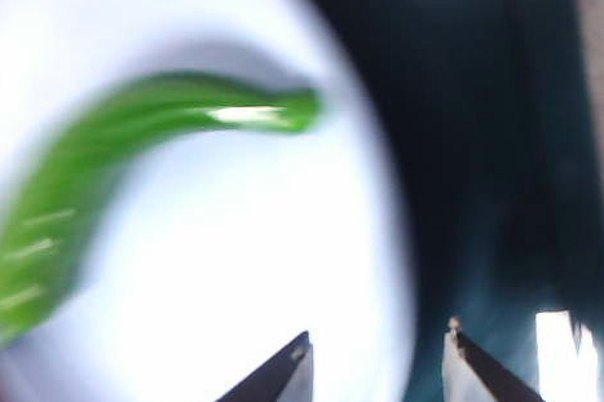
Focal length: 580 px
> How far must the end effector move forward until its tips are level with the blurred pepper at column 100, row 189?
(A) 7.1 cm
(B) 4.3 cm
(A) 7.1 cm
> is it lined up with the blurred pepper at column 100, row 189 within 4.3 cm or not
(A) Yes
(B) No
(B) No
